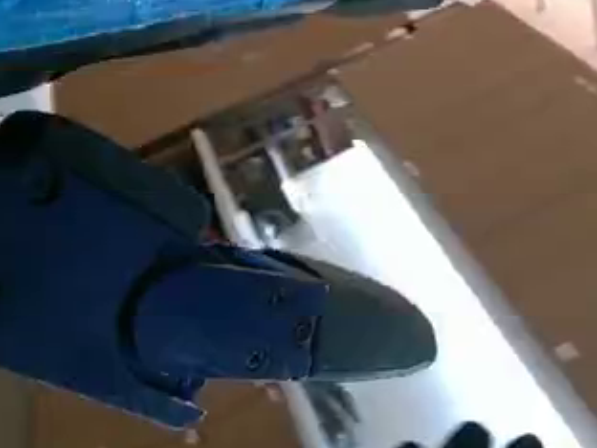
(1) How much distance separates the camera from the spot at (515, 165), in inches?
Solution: 99.3 in
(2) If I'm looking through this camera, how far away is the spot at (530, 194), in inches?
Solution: 94.8 in
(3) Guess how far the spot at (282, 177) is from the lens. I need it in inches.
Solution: 140.0 in
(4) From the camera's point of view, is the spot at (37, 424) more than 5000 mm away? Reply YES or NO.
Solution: NO
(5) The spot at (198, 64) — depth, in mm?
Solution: 3935 mm
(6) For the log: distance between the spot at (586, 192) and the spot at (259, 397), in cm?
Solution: 118.6 cm
